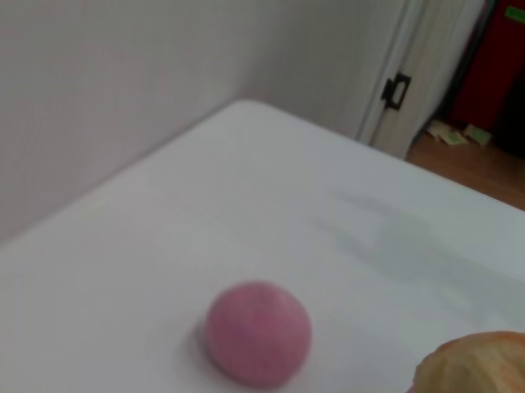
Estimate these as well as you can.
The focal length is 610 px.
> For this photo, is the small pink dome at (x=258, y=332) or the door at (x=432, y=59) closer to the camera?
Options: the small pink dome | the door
the small pink dome
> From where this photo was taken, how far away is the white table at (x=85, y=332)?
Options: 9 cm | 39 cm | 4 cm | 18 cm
39 cm
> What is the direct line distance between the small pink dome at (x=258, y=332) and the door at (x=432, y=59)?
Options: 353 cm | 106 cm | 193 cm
193 cm
